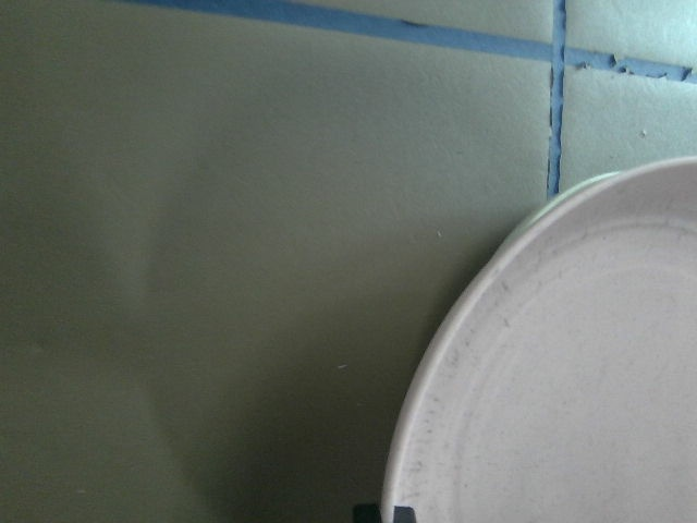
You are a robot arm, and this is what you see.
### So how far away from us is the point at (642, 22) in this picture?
31.7 centimetres

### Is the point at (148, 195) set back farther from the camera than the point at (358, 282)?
nope

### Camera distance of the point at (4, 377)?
18.8 centimetres

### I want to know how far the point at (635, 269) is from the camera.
23.7 centimetres

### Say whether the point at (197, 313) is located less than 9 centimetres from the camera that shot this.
nope

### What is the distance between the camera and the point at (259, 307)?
22.8 centimetres

